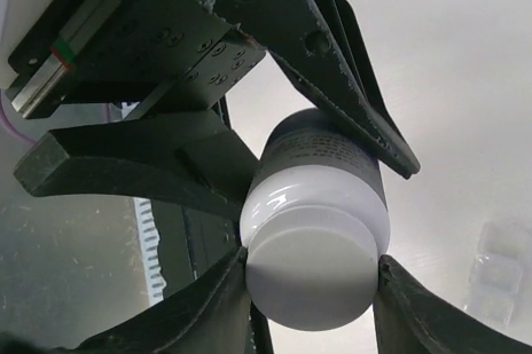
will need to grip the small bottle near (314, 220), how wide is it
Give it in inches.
1.9 inches
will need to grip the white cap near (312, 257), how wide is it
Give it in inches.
1.5 inches
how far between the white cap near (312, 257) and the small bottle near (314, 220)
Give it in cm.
1.0 centimetres
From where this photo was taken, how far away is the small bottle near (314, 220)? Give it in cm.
12.5 centimetres
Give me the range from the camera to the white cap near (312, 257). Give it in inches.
5.0 inches
